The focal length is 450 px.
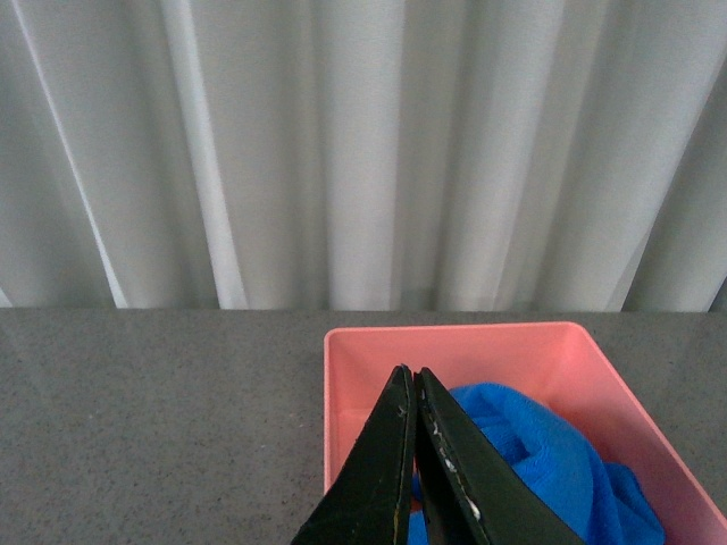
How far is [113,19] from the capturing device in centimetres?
44.2

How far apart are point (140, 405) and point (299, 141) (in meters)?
0.336

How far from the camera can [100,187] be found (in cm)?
51.0

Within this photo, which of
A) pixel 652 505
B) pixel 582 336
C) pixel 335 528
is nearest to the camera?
pixel 335 528

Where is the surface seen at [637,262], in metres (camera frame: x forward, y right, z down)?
(0.573, 0.350, -0.019)

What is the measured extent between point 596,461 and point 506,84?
35.3 centimetres

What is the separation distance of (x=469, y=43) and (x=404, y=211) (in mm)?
193

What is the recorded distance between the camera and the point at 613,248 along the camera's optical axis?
22.08 inches

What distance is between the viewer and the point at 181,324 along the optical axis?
59.0cm

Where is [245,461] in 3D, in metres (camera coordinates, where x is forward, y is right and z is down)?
(0.418, -0.109, 0.171)

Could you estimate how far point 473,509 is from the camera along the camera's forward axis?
0.062m

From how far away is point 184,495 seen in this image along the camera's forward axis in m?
0.388

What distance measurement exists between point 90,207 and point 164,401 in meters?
0.238

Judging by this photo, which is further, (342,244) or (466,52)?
(342,244)

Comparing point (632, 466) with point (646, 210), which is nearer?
point (632, 466)

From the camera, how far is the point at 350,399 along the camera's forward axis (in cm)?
45.8

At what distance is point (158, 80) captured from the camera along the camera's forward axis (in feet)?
1.604

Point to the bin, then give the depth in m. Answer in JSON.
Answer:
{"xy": [454, 353], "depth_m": 0.438}

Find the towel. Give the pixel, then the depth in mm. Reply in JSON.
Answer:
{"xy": [534, 455], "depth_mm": 273}
